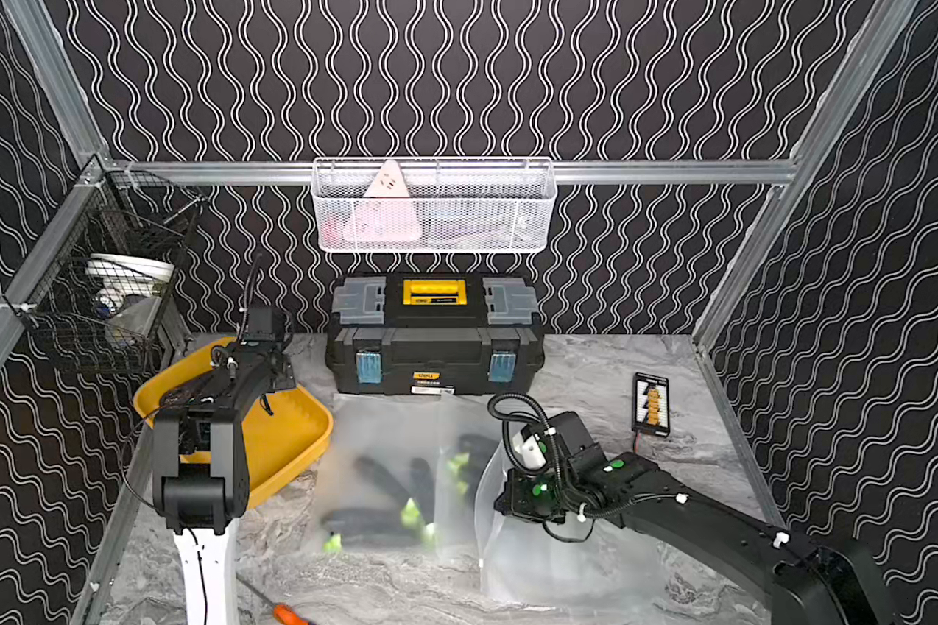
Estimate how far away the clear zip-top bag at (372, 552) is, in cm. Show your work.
Opposite edges: (311, 549), (434, 556)
Physical size ≈ 20.3 cm
Size in the image = √((434 − 311)² + (556 − 549)²) = 123 px
Focal length ≈ 550 px
Depth = focal length × physical size ÷ size in the image = 550 × 20.3 ÷ 123 = 90.8 cm
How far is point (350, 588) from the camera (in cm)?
88.4
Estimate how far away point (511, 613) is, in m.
0.857
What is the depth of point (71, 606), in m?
0.890
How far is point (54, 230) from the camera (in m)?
0.821
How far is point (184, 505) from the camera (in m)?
0.606
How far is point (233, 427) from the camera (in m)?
0.610
